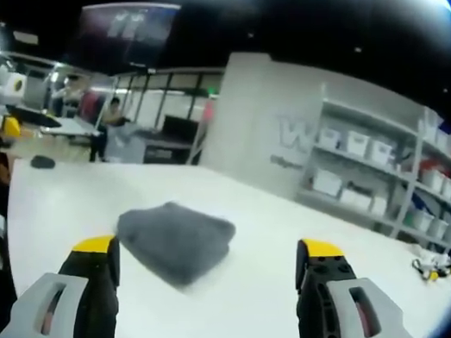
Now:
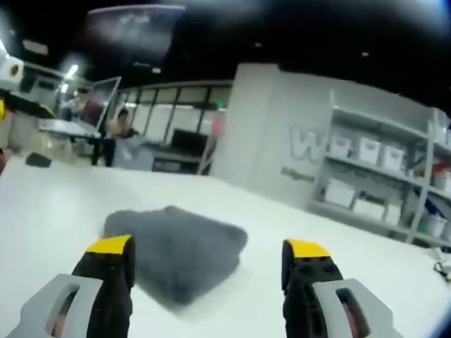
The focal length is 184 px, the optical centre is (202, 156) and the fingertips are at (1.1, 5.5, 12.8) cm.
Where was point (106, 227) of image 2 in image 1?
[118, 224]
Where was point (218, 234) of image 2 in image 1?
[211, 227]
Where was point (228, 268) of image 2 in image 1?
[220, 255]
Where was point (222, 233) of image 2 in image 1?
[215, 226]
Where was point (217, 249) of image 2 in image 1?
[211, 240]
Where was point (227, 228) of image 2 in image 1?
[219, 222]
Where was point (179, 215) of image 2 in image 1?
[178, 211]
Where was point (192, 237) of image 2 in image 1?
[190, 231]
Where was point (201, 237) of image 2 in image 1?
[197, 230]
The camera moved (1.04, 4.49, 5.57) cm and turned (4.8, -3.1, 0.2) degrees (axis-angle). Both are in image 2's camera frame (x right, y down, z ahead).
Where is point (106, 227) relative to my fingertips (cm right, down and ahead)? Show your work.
Same point in image 1: (118, 224)
Lens distortion: too large to triangulate
Depth by eye: about 24.8 cm
Right of the camera: about -15.3 cm
Down from the camera: about 11.3 cm
From the fingertips = (right, down, depth) - fingertips = (-15.3, 11.3, 24.8) - (1.1, 5.5, 12.8) = (-16.4, 5.8, 12.0) cm
Is that point where the fingertips would close? no
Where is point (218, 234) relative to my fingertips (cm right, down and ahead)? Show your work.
Same point in image 1: (211, 227)
Lens distortion: small
Corrected for the turn = (211, 227) rotated by (-4.8, 3.1, -0.2) degrees = (222, 246)
Disparity in y = 246 - 234 = 12 px
Pixels from centre = 246 - 156 = 90 px
Depth = (focal length * move down - pixels from centre * move ahead) / disparity = (184 * 4.49 - 90 * 5.57) / 12 = (826.16 - 501.3) / 12 = 324.86 / 12 = 27.1 cm
Right of the camera: about 2.5 cm
Down from the camera: about 12.3 cm
From the fingertips = (right, down, depth) - fingertips = (2.5, 12.3, 27.1) - (1.1, 5.5, 12.8) = (1.4, 6.8, 14.3) cm
Is that point where the fingertips would close? no
